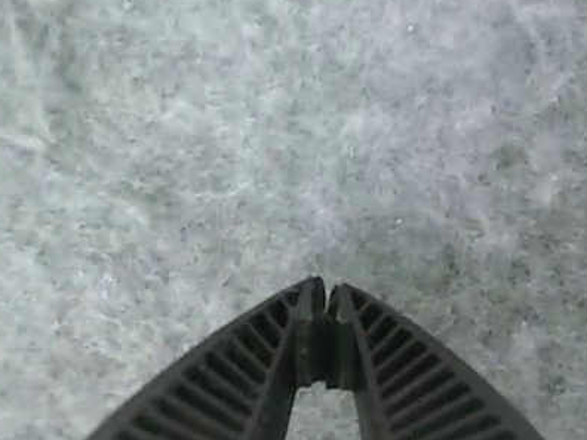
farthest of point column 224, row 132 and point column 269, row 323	point column 224, row 132
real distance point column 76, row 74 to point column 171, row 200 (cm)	3.6
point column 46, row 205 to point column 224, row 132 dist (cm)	4.2
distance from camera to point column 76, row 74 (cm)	15.7
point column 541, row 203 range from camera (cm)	16.1
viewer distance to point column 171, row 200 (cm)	15.7
